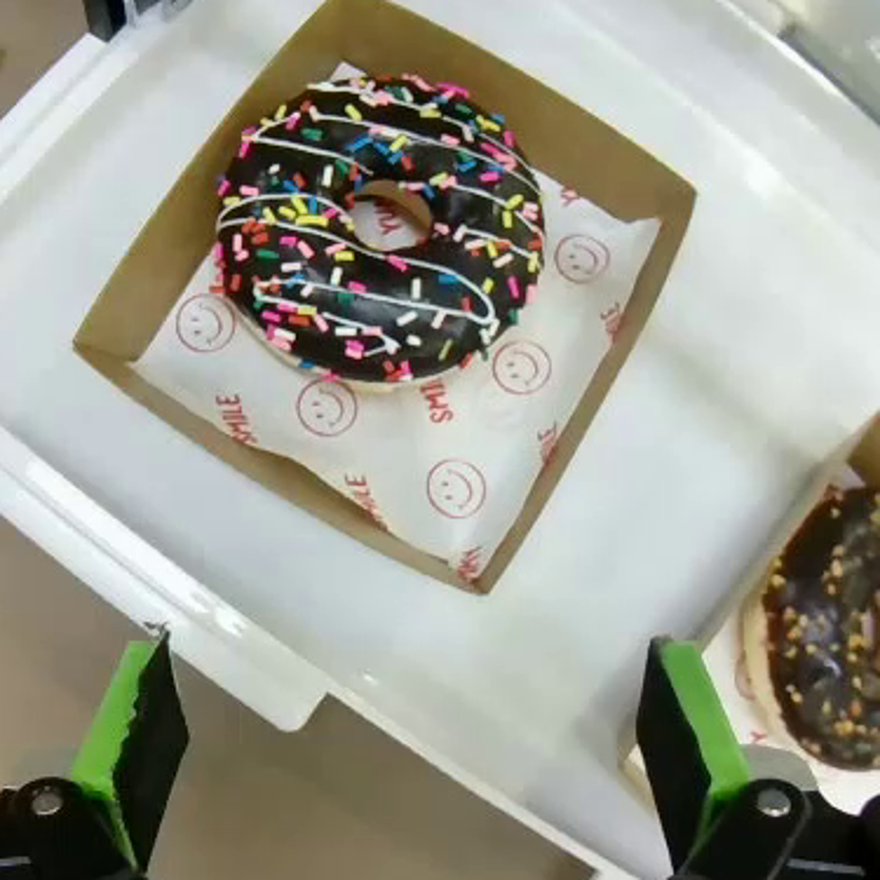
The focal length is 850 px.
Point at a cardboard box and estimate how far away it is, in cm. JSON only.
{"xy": [357, 29], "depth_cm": 24.7}
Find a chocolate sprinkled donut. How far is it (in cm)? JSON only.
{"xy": [864, 545], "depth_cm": 23.3}
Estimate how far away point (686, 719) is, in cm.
11.2
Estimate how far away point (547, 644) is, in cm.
24.6
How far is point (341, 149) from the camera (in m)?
0.225
